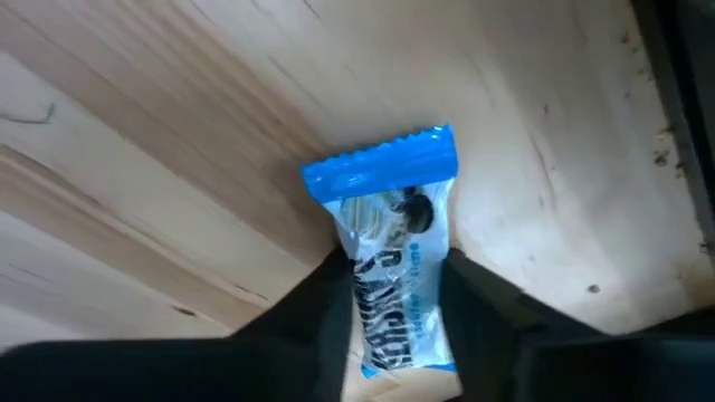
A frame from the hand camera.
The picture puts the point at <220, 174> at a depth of 69 mm.
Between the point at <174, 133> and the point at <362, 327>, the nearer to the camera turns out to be the point at <174, 133>.
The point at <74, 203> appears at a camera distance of 72 mm.
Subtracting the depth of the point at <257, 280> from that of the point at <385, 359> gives 20 mm.
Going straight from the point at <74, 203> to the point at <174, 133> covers 29 mm.
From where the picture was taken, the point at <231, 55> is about 56 mm away.
